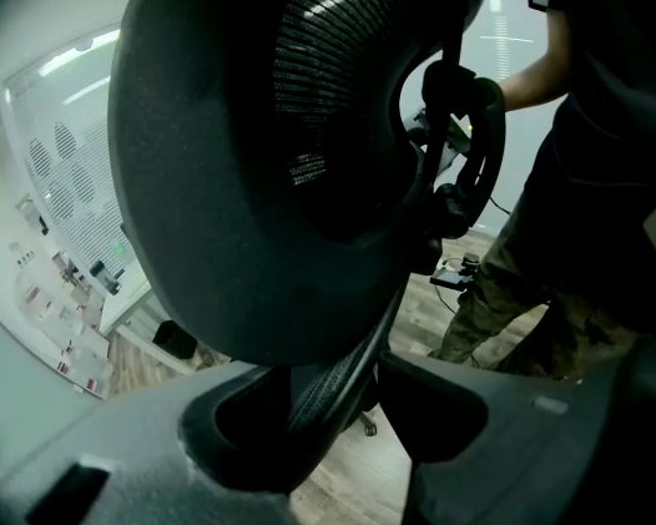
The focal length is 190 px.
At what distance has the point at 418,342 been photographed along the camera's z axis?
3.263 feet

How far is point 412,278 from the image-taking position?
4.457ft

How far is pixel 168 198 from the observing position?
48 millimetres

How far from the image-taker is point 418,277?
1.352 metres

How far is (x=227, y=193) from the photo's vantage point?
0.053 metres

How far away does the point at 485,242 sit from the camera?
4.674 feet
